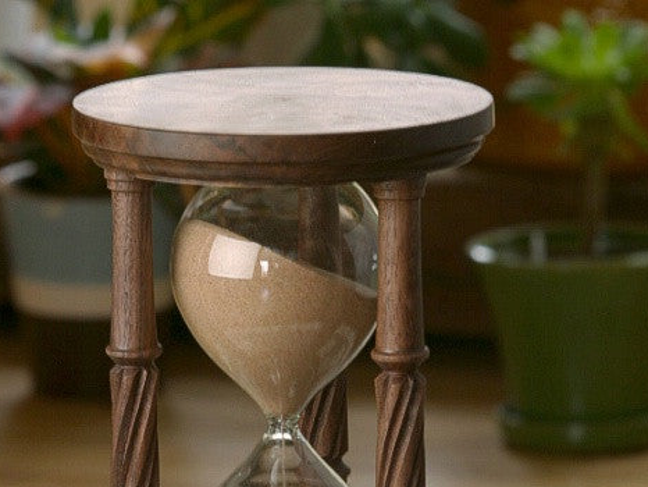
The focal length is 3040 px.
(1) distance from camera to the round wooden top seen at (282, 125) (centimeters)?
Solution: 116.2
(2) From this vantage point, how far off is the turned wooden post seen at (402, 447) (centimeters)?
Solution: 119.8
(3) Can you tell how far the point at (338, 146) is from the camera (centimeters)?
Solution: 115.3
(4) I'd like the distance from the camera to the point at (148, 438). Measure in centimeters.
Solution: 121.4
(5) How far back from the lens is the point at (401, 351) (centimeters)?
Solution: 119.0
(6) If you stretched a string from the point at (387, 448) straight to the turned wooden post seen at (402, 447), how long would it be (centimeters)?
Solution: 0.7
